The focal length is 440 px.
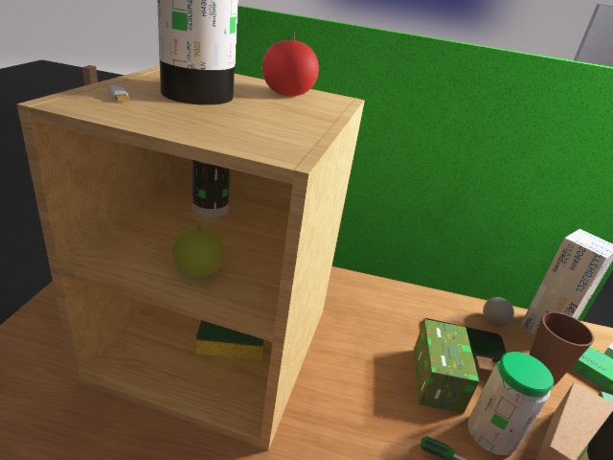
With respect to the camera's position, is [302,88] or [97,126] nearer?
[97,126]

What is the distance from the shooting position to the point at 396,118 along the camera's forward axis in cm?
104.4

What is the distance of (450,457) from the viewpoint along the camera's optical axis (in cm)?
60.4

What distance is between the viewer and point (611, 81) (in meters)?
0.925

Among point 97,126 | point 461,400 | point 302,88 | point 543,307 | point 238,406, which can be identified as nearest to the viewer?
point 97,126

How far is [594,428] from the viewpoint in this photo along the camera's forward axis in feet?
1.985

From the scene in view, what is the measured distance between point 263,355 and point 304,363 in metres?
0.069

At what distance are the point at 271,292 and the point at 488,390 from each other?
0.335 meters

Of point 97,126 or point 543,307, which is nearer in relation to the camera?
point 97,126

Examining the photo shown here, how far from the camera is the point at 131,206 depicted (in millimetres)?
652

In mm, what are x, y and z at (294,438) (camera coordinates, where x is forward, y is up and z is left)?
(612, -289, 17)

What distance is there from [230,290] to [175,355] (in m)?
0.225

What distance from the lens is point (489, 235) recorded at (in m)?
1.143

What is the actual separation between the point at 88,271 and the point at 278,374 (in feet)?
0.855

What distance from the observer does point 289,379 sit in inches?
24.30

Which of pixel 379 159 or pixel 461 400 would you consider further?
pixel 379 159

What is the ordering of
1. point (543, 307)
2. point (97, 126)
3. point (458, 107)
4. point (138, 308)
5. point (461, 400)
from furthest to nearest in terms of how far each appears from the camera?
point (458, 107) > point (543, 307) > point (138, 308) > point (461, 400) > point (97, 126)

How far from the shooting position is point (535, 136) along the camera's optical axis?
1.005 metres

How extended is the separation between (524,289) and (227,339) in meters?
0.884

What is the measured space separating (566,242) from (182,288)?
26.01 inches

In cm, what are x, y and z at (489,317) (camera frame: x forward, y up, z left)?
(85.7, -17.0, -35.7)

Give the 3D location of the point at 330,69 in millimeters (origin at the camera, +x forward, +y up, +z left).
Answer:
(1018, 370, -56)

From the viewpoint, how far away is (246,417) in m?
0.615
